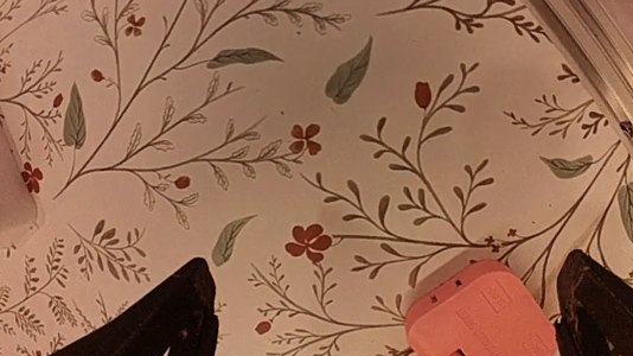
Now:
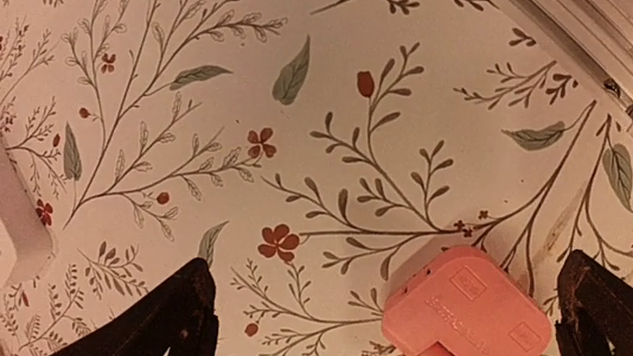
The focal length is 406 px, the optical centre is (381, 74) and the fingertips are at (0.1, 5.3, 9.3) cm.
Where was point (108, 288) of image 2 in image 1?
[100, 270]
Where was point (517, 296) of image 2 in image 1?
[536, 310]
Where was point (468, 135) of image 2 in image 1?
[510, 158]
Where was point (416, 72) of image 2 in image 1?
[472, 91]
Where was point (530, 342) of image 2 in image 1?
[539, 353]
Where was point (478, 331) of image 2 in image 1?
[497, 341]
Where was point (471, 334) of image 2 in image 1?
[491, 343]
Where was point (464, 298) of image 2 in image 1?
[490, 310]
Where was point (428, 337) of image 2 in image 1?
[451, 345]
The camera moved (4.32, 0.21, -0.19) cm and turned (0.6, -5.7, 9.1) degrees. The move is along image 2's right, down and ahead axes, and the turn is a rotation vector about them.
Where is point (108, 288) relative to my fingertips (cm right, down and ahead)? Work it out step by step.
Match in image 1: (100, 270)
Lens distortion: too large to triangulate
Depth by eye ~ 17.1 cm
Right of the camera ~ -15.4 cm
Down from the camera ~ 12.1 cm
Offset = (right, down, depth) - fingertips = (-15.4, 12.1, 17.1) - (0.1, 5.3, 9.3) = (-15.5, 6.8, 7.8) cm
Would the fingertips close on that exact spot? no
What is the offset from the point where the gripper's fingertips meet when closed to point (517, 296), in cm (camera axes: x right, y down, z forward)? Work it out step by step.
Match in image 1: (536, 310)
Lens distortion: too large to triangulate
Depth by eye ~ 14.3 cm
Right of the camera ~ 5.6 cm
Down from the camera ~ 9.1 cm
Offset = (right, down, depth) - fingertips = (5.6, 9.1, 14.3) - (0.1, 5.3, 9.3) = (5.5, 3.8, 5.0) cm
Would the fingertips close on that exact spot? no
